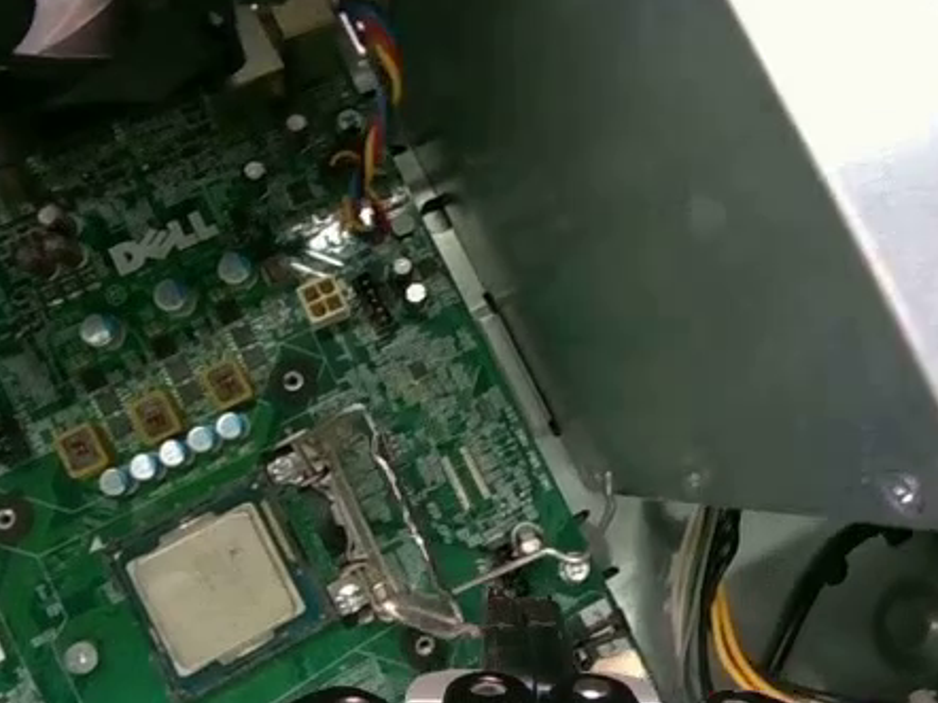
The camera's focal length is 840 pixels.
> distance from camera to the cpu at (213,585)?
Looks like 0.202 m.
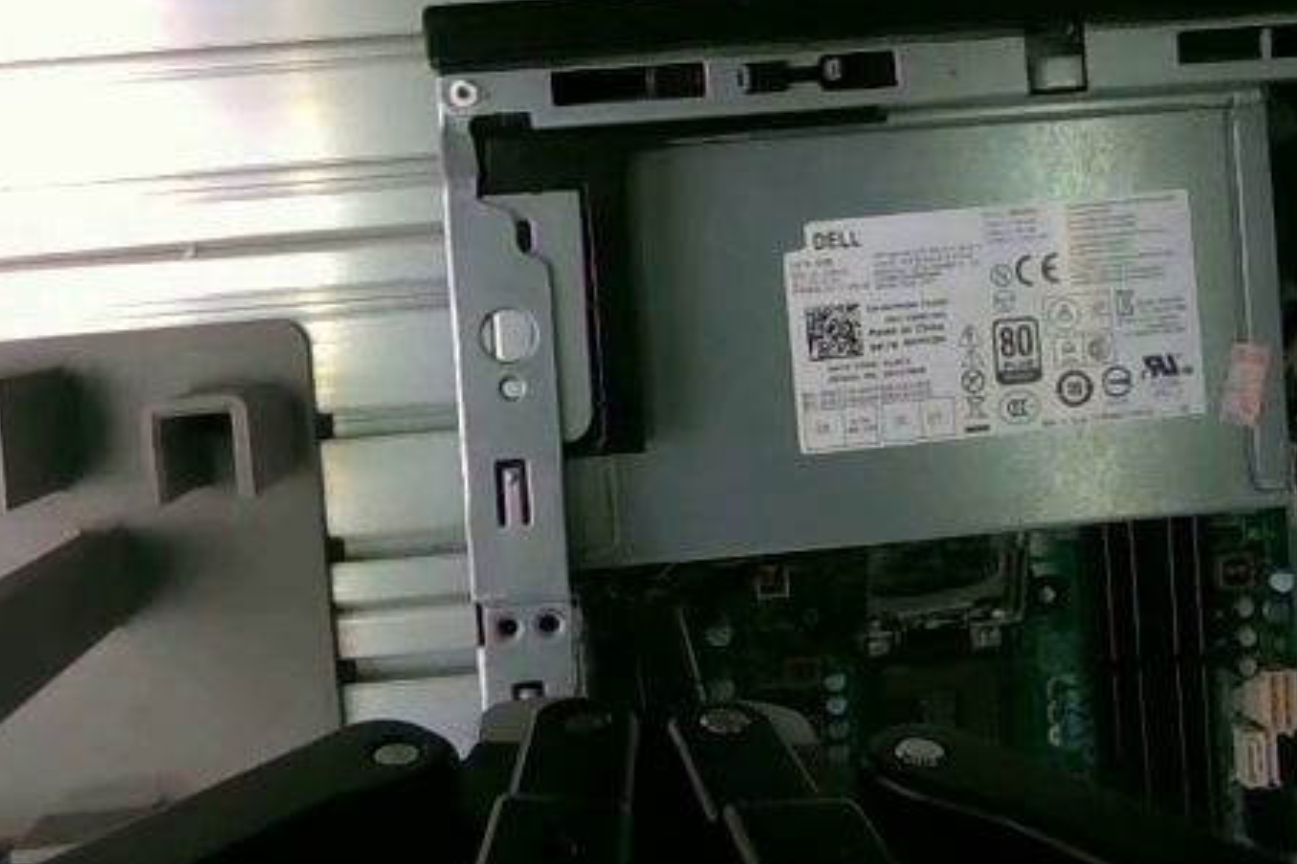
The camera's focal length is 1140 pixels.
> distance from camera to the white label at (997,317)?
Looks like 0.211 m.
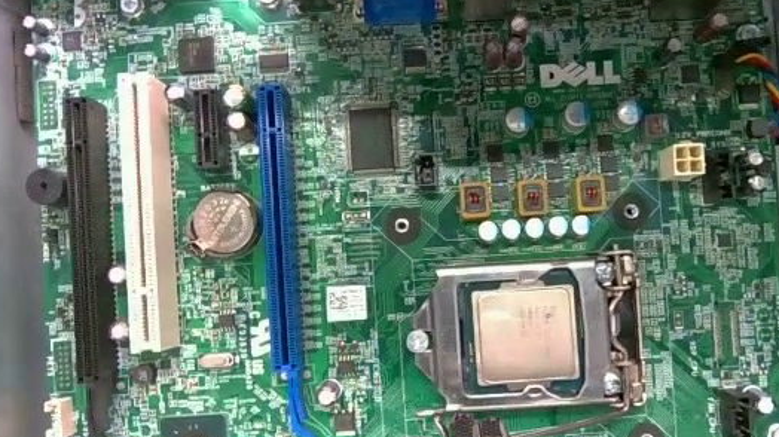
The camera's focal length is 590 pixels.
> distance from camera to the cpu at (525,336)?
Looks like 0.187 m.
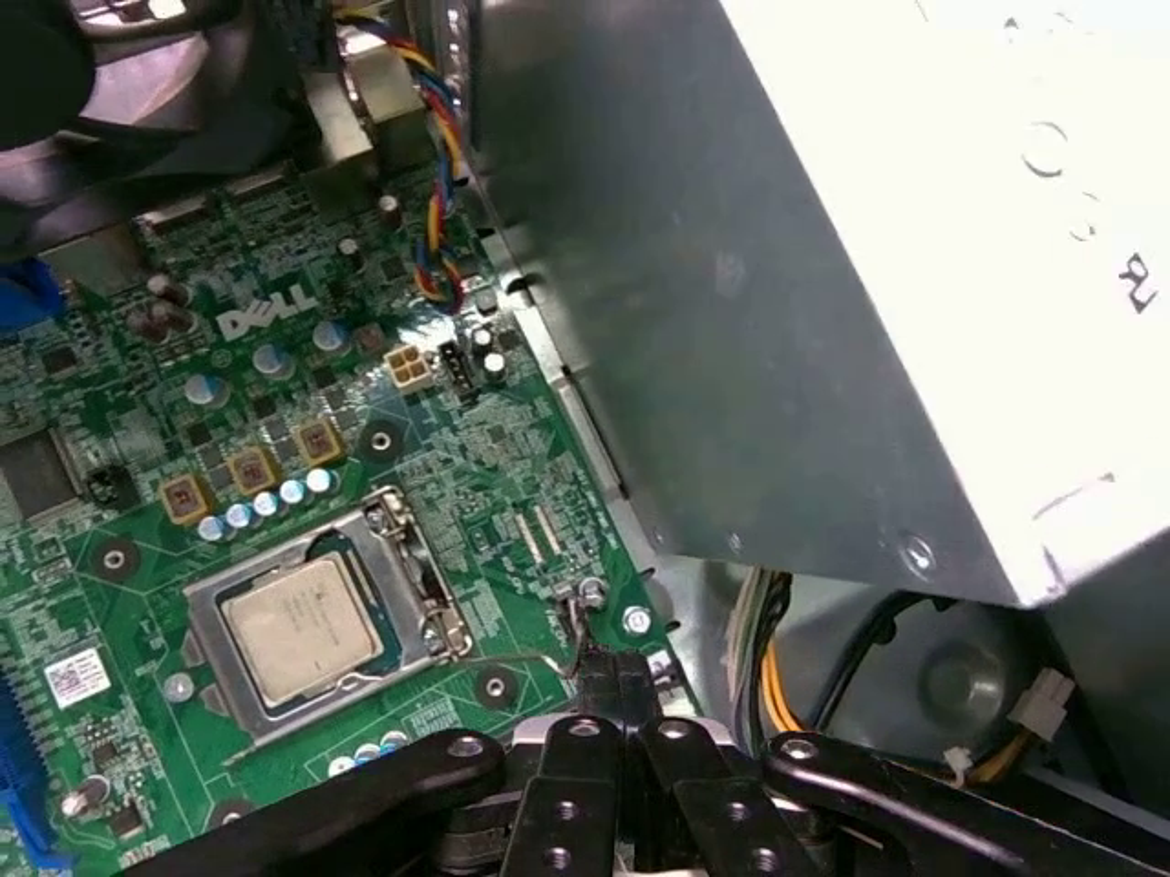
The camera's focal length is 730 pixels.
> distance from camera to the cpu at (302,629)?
Looks like 0.190 m.
